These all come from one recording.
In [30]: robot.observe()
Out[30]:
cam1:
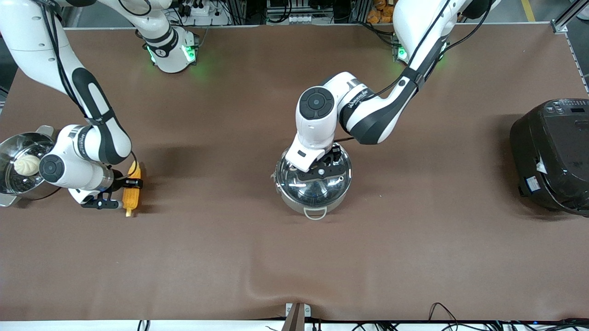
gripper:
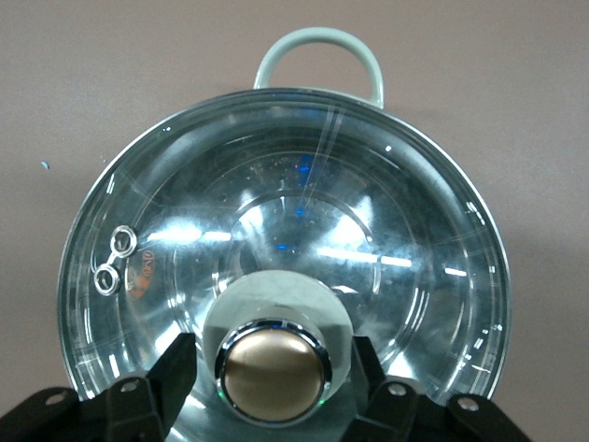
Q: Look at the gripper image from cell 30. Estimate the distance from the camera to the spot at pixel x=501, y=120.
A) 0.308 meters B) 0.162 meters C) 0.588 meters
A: A
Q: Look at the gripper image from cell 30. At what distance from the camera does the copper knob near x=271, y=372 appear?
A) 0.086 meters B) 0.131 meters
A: B
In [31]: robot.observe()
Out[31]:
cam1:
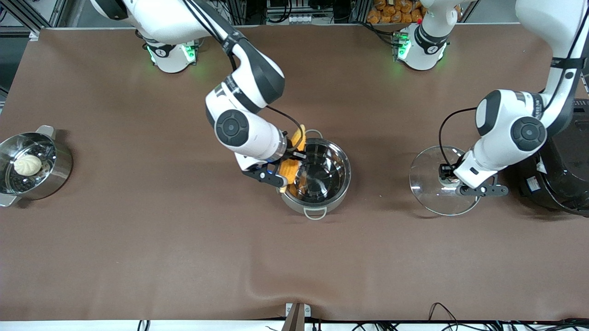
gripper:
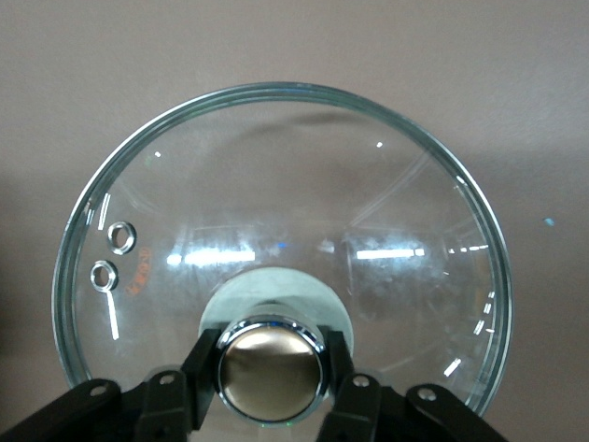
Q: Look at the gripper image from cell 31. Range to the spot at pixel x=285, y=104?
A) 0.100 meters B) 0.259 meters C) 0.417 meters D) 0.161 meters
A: B
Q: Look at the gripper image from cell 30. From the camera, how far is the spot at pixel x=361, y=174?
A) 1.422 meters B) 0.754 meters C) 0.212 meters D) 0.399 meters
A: C
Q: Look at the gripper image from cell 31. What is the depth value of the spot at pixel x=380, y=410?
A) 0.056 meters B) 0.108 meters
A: B
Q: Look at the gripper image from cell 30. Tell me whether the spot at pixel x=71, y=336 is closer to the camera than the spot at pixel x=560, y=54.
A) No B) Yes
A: B
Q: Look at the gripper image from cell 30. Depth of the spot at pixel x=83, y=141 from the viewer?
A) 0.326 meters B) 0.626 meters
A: A
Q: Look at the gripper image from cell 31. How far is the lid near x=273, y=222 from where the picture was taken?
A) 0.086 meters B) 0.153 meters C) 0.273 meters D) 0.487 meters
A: C
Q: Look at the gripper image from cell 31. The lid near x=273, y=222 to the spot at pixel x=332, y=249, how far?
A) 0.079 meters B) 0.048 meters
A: B
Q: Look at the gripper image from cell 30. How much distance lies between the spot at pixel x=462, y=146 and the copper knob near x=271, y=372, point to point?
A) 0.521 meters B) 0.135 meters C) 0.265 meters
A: C
